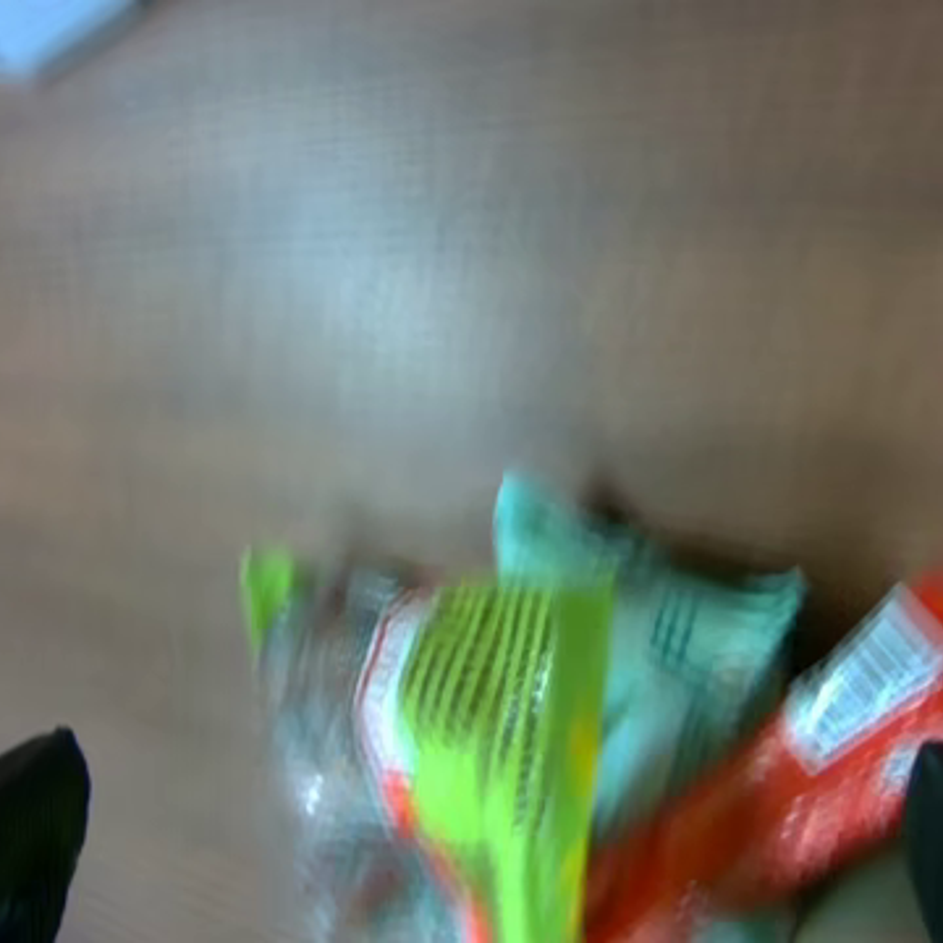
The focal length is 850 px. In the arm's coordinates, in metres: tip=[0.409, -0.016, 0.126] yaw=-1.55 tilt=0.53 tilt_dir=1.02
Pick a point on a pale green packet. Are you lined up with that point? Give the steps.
Pale green packet: at (698, 637)
Spot straight below the gripper: (738, 534)
Gap right in the image ≈ -0.001 m
Gap up in the image ≈ -0.017 m
Image right, in the arm's axes = (cos(yaw), sin(yaw)) = (cos(-1.55), sin(-1.55)) = (0.021, -1.000)
Image up, in the arm's axes = (-sin(yaw), cos(yaw)) = (1.000, 0.021)
Move = gap right * image right + gap up * image up = -0.001 * (0.021, -1.000) + (-0.017) * (1.000, 0.021) = (-0.017, 0.001) m
Goal = tip + move = (0.409, -0.016) + (-0.017, 0.001) = (0.392, -0.015) m
Distance to move = sqrt((-0.017)^2 + 0.001^2) = 0.017 m
Lined up (within 0.02 m)? 0.017 < 0.02, so yes
